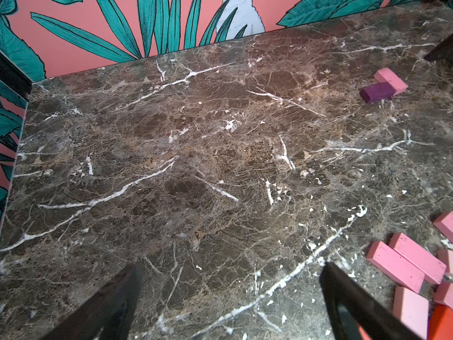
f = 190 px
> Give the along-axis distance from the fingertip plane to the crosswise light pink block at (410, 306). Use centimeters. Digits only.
7.4
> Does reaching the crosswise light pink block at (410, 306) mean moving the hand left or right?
right
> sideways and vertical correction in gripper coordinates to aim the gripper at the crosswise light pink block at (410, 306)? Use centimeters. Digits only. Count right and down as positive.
(22.5, 16.6)
